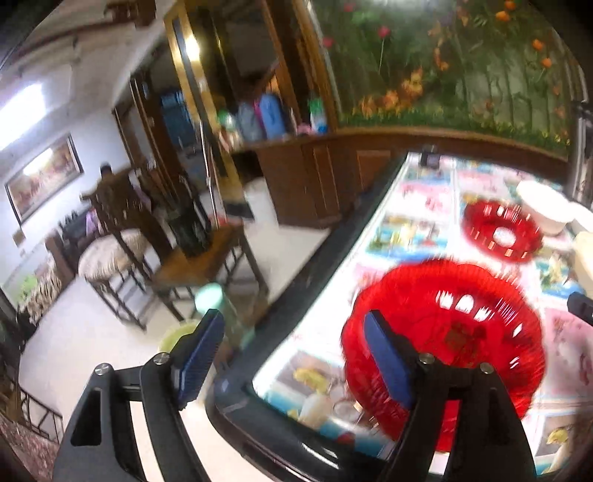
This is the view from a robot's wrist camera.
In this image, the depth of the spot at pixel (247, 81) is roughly 1.72 metres.
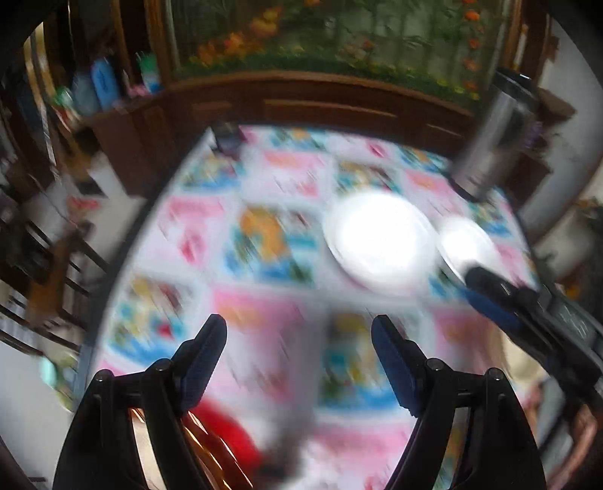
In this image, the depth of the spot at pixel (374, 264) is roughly 0.30 metres.
